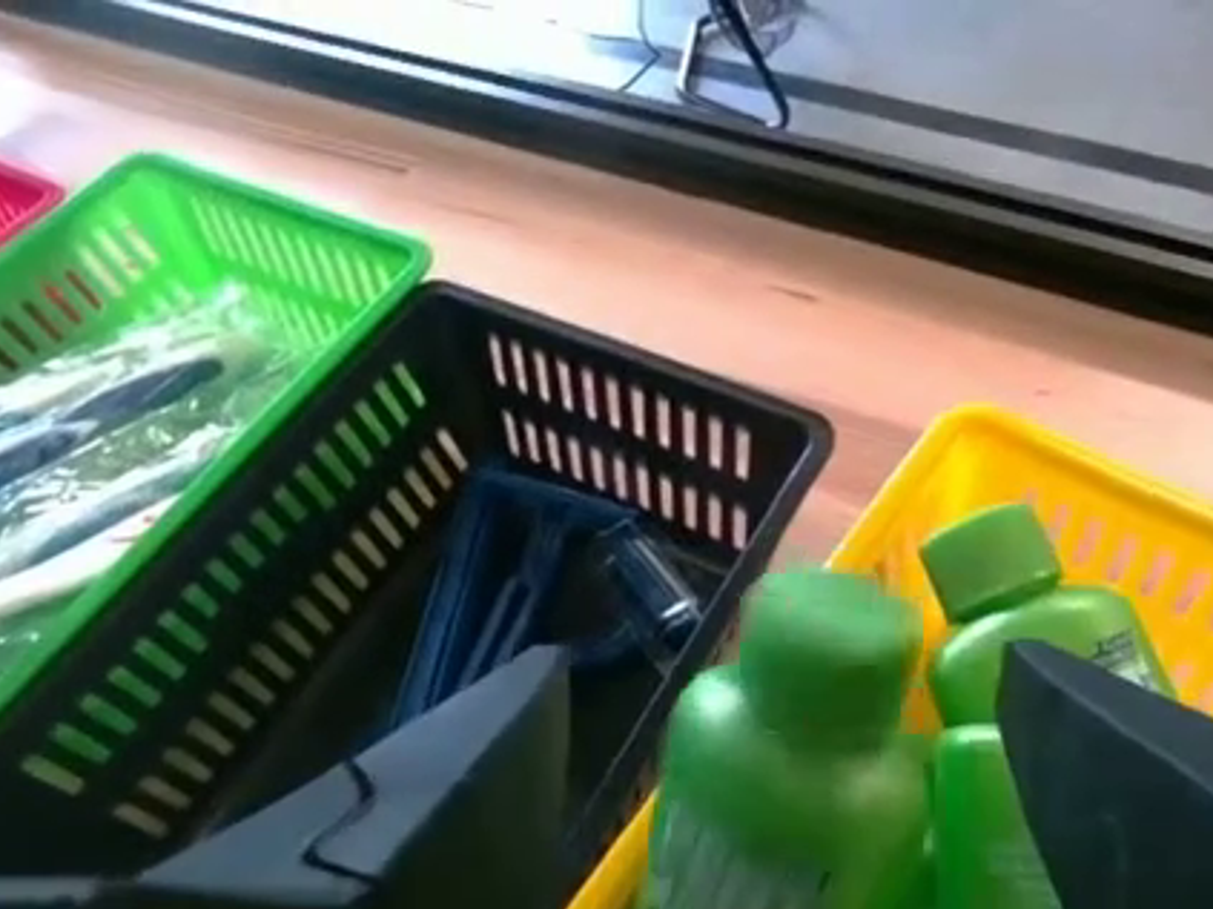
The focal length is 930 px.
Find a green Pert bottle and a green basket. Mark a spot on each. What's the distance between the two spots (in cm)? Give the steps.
Green Pert bottle: at (792, 798), depth: about 12.5 cm
Green basket: at (167, 233), depth: about 27.0 cm
Difference across the image: about 20.9 cm
Depth difference = 27.0 - 12.5 = 14.5 cm
Total distance = sqrt(difference across the image^2 + depth difference^2) = sqrt(20.9^2 + 14.5^2) = 25.4 cm
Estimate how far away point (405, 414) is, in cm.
22.7
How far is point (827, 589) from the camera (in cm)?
13.3
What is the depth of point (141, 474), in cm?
19.6
